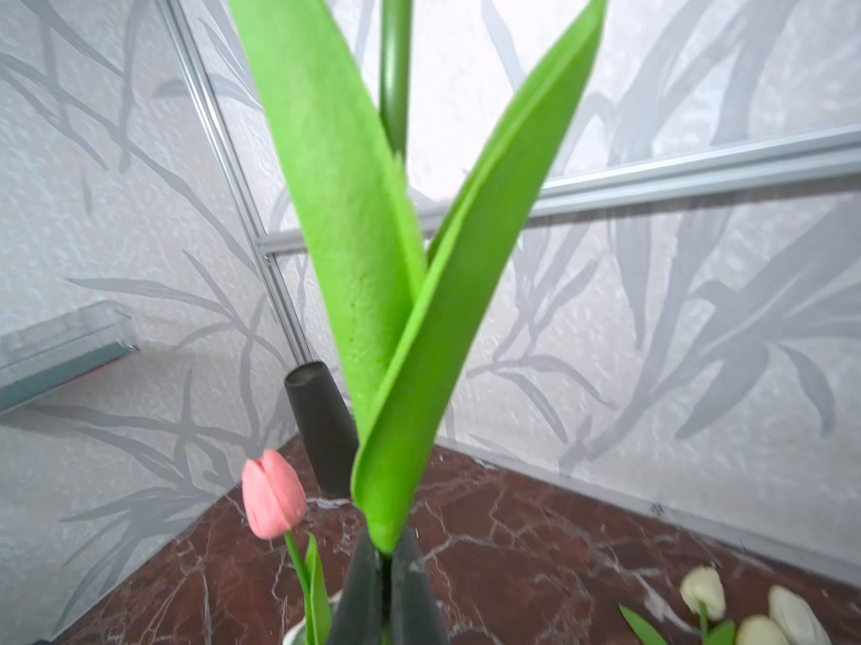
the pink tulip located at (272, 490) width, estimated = 0.034m
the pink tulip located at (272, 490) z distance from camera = 0.217m
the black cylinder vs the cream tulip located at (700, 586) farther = the black cylinder
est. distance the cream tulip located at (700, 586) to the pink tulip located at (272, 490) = 0.431m
